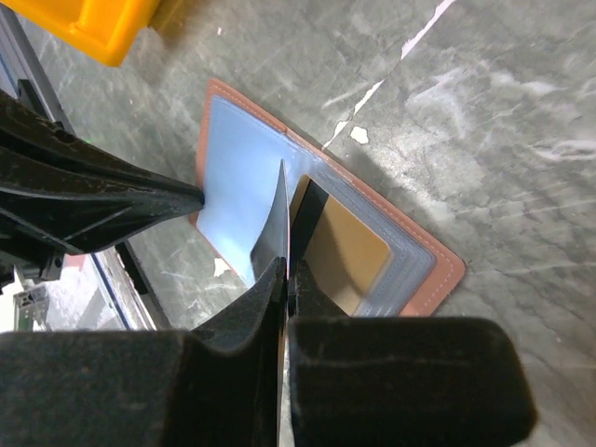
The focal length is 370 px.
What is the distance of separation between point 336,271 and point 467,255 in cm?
5.8

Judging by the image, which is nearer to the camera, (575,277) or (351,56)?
(575,277)

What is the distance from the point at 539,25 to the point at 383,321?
0.384 ft

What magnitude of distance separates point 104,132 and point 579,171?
348mm

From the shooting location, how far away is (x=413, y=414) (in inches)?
1.13

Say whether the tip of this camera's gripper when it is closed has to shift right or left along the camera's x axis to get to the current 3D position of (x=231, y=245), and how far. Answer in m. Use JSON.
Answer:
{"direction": "left", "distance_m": 0.042}

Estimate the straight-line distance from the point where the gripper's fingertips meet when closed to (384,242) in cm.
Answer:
3.6

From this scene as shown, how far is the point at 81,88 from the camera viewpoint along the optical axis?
0.340 metres

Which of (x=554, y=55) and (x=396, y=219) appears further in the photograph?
(x=396, y=219)

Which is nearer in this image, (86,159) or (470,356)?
(470,356)

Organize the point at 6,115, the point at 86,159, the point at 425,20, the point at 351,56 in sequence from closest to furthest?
the point at 425,20, the point at 351,56, the point at 6,115, the point at 86,159

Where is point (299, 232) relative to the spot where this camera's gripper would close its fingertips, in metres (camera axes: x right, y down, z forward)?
(0.000, -0.011, 0.030)

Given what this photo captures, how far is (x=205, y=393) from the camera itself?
3.9 centimetres

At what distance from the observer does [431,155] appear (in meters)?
0.137

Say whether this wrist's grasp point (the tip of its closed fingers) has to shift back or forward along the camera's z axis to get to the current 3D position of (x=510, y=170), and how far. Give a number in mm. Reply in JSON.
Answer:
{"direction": "back", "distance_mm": 29}

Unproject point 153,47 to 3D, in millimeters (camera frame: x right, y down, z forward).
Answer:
(-102, -116, 244)

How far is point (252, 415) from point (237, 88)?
175 millimetres

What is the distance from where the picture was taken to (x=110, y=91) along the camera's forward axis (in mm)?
301

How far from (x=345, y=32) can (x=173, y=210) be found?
0.144 m

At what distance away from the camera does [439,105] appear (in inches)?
5.16

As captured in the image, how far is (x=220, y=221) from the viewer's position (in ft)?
0.745

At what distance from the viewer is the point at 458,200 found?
134mm

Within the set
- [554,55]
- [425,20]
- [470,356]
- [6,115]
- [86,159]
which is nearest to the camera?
[470,356]

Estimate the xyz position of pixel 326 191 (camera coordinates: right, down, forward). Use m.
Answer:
(0.010, -0.013, 0.165)

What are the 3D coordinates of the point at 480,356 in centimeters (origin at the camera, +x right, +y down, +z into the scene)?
(1.5, 1.2, 3.2)

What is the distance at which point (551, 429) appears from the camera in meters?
0.130

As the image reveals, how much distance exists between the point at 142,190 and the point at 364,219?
0.129 m
